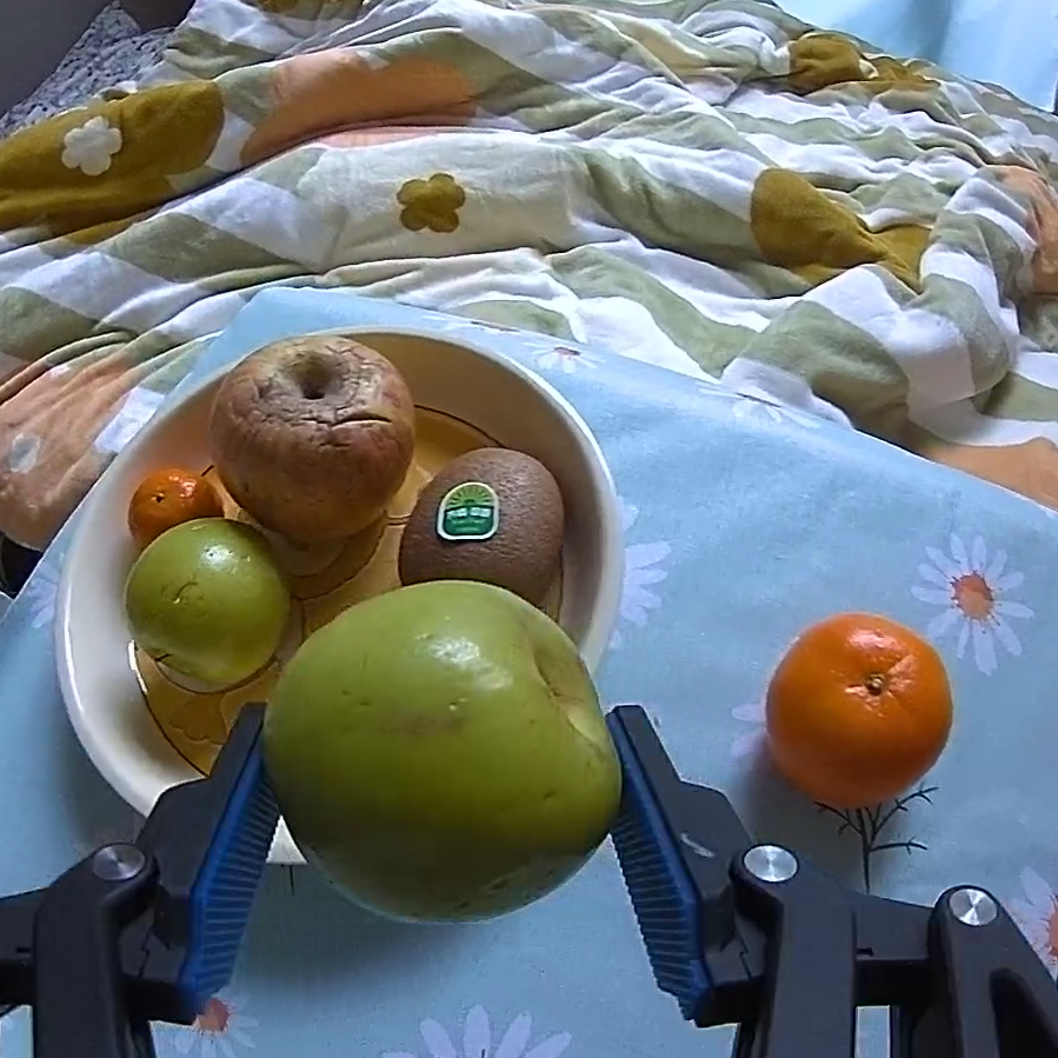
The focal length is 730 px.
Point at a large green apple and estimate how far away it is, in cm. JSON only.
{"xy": [438, 749], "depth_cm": 8.6}
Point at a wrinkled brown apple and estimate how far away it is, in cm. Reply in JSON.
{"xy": [314, 420], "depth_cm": 21.8}
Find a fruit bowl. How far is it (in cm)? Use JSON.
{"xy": [151, 733], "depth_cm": 23.2}
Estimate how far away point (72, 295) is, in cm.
66.8
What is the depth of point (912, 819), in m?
0.183
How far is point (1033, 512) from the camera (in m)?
0.224
